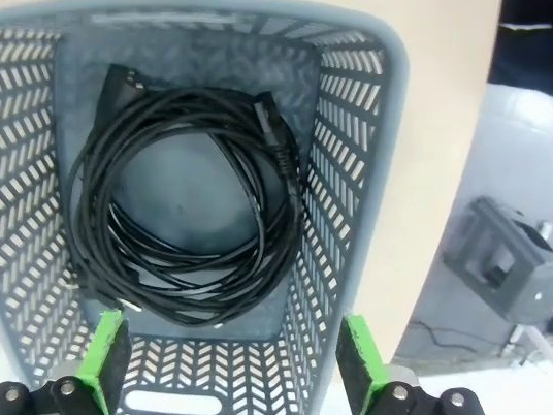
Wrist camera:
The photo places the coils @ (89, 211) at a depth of 24.0 cm.
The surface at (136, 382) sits 29.6 cm from the camera.
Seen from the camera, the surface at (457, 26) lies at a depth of 24.9 cm.
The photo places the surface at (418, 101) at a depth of 27.5 cm.
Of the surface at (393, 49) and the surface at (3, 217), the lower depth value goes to the surface at (393, 49).
